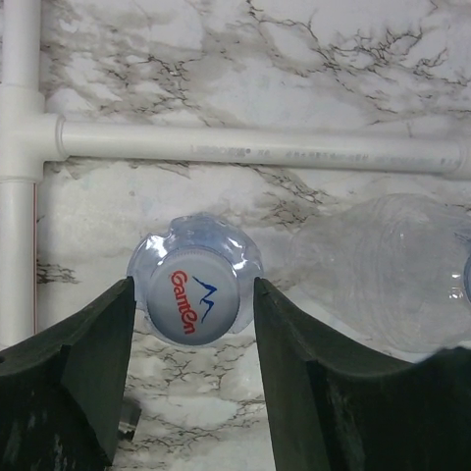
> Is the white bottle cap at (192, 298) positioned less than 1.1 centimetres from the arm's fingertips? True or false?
False
